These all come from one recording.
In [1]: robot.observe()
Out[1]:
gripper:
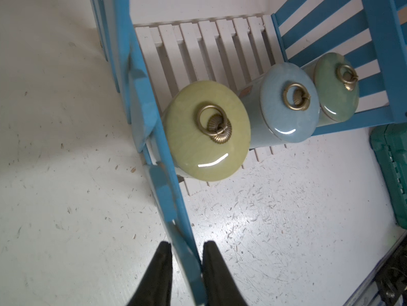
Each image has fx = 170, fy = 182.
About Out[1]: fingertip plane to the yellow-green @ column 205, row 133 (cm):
5.7
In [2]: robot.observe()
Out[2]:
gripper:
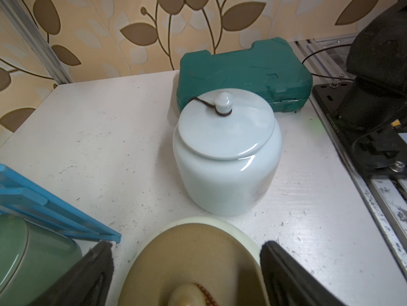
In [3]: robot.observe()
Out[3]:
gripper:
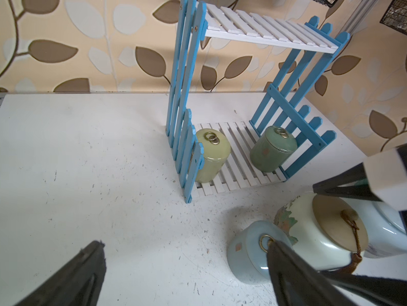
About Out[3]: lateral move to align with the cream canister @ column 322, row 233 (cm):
22.5 to the right
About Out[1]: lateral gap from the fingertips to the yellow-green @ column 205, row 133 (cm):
1.3 to the right
